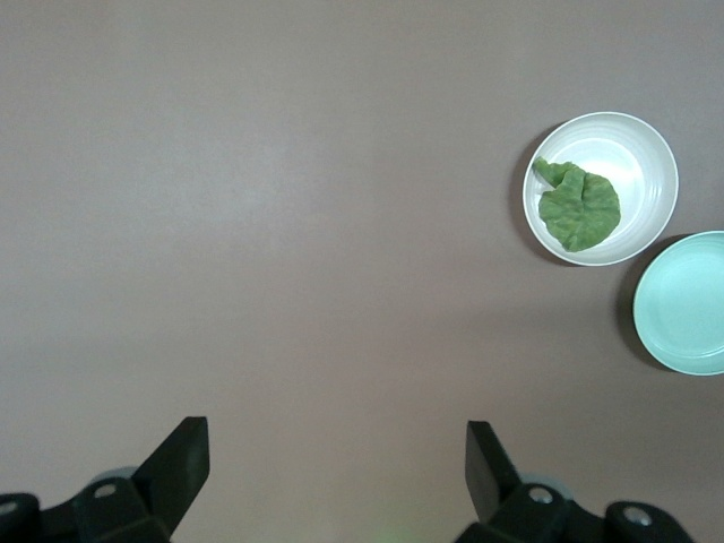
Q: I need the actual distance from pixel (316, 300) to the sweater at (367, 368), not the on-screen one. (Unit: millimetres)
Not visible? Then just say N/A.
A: N/A
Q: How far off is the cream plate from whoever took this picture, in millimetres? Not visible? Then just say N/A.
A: 570 mm.
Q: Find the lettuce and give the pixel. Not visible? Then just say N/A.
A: (580, 206)
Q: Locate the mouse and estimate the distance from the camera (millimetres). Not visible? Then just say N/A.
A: N/A
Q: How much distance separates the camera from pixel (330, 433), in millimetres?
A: Pixel (330, 433) sits about 662 mm away.
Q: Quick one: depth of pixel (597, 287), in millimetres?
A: It's 610 mm away.
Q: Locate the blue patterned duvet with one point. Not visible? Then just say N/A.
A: N/A
